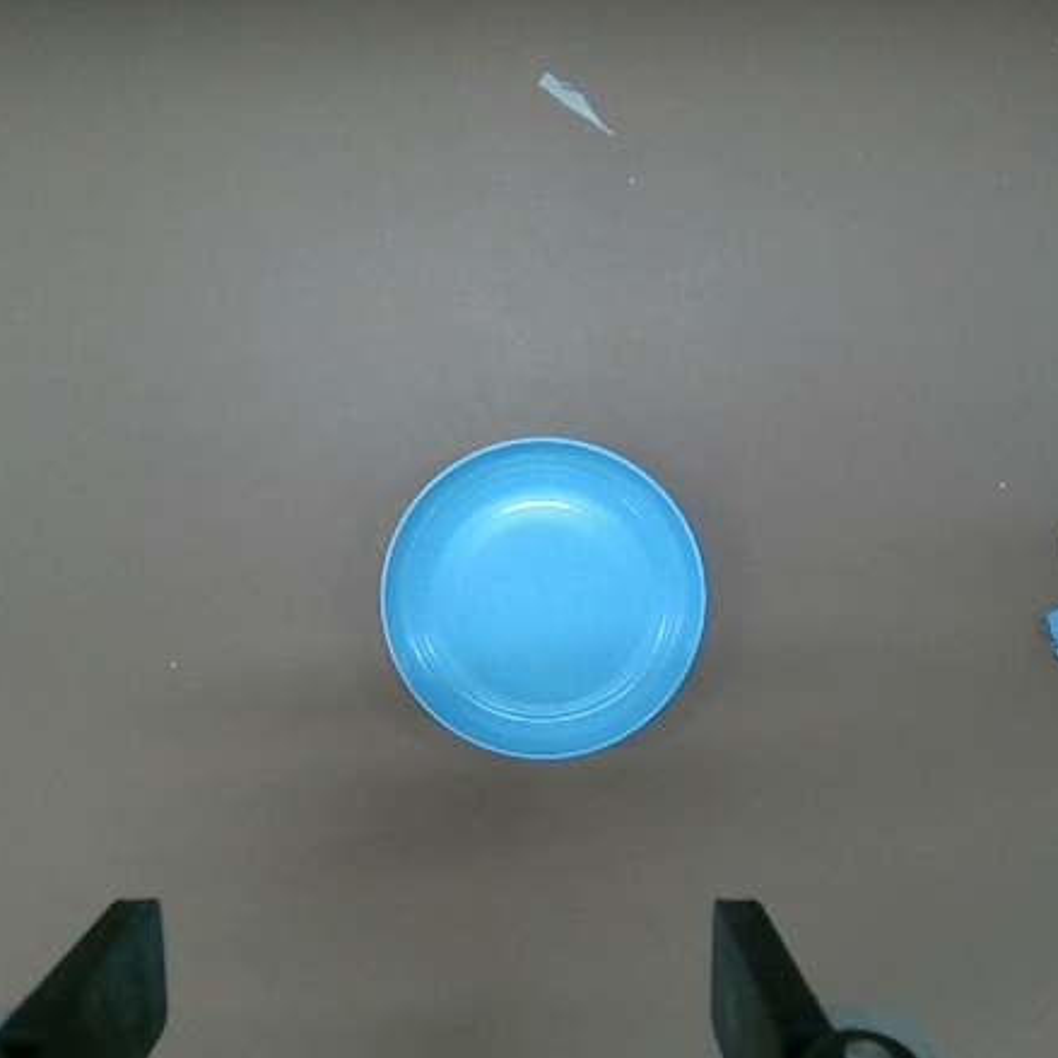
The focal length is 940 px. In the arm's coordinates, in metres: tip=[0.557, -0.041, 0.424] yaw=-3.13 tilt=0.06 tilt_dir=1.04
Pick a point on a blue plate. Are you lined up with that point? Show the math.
Blue plate: pixel (543, 586)
Where the gripper would land: (503, 574)
Offset right in the picture ≈ 0.025 m
Offset up in the picture ≈ -0.008 m
Picture right, in the arm's axes = (cos(yaw), sin(yaw)) = (cos(-3.13), sin(-3.13)) = (-1.000, -0.012)
Picture up, in the arm's axes = (-sin(yaw), cos(yaw)) = (0.012, -1.000)
Move = offset right * picture right + offset up * picture up = 0.025 * (-1.000, -0.012) + (-0.008) * (0.012, -1.000) = (-0.025, 0.008) m
Goal = tip + move = (0.557, -0.041) + (-0.025, 0.008) = (0.532, -0.033) m
Distance to move = sqrt((-0.025)^2 + 0.008^2) = 0.026 m
Lined up (within 0.02 m)? 0.026 >= 0.02, so no
